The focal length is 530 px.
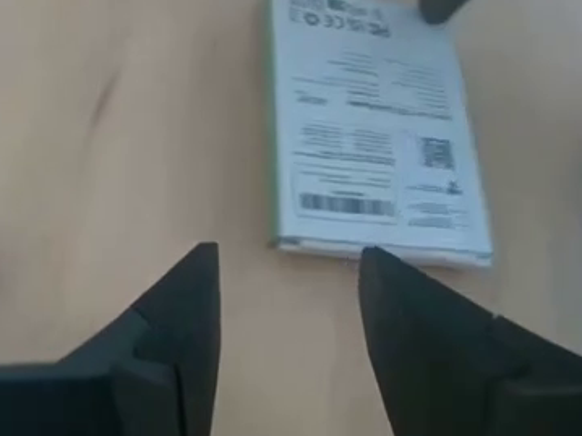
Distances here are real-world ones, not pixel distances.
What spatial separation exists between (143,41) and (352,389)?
0.504 feet

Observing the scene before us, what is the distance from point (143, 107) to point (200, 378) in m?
0.14

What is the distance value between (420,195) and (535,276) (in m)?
0.07

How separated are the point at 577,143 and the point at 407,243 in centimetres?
12.3

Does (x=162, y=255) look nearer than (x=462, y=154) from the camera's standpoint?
Yes

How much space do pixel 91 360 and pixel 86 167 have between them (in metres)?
0.14

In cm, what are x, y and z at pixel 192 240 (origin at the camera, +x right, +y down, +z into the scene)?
(-3.5, 0.8, 18.5)

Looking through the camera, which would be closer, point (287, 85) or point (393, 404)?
point (393, 404)

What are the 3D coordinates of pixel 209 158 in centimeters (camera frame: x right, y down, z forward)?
(-3.1, -2.3, 19.7)

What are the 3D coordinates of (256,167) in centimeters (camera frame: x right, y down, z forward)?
(-1.4, -2.0, 20.2)

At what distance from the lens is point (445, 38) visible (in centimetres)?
23.3

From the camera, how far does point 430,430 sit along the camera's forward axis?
0.07m

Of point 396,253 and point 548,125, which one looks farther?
point 548,125

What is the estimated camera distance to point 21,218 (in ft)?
0.55

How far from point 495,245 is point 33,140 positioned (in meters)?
0.19

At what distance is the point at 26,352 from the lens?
0.16 m

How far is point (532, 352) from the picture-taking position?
0.233ft

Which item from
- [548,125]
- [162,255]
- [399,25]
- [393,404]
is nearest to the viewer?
[393,404]

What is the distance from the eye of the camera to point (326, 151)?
0.20m

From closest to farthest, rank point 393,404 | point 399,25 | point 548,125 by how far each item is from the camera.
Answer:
point 393,404
point 399,25
point 548,125

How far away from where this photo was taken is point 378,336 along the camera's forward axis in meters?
0.09

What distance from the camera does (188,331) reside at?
0.07 m

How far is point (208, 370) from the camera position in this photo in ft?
0.30
